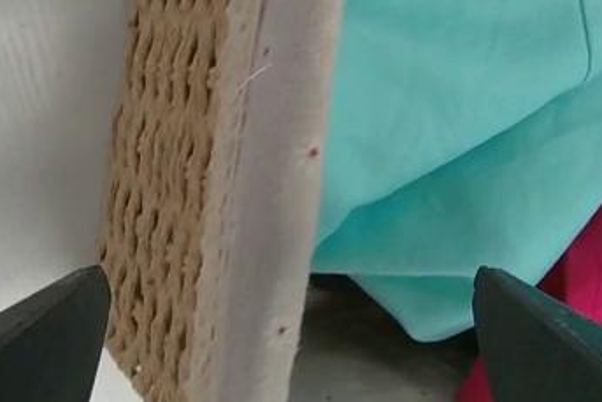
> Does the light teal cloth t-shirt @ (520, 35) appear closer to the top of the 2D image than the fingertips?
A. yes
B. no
A. yes
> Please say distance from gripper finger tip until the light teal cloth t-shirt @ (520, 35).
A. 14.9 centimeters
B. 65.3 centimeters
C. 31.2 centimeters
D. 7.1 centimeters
A. 14.9 centimeters
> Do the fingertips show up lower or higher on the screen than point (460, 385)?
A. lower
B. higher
B. higher
